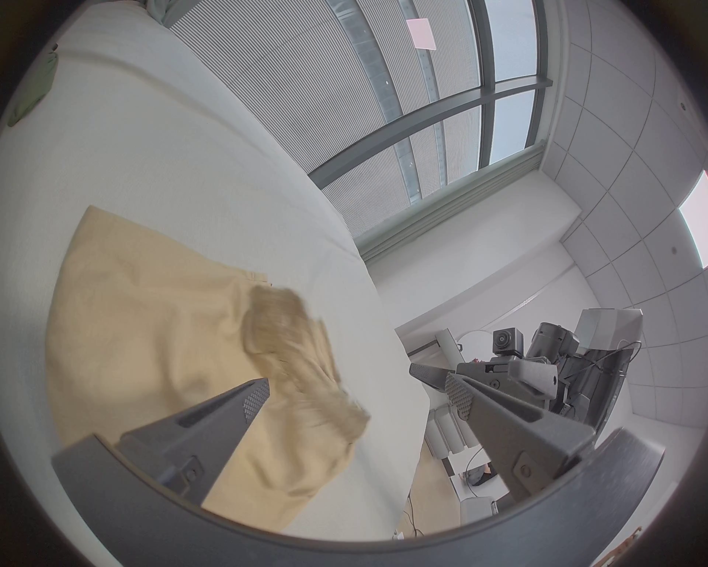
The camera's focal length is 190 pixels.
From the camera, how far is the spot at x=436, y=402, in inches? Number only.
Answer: 83.6
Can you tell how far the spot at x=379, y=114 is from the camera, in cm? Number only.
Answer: 101.6
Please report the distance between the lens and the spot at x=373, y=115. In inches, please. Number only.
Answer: 40.0
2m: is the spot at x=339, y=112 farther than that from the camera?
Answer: No
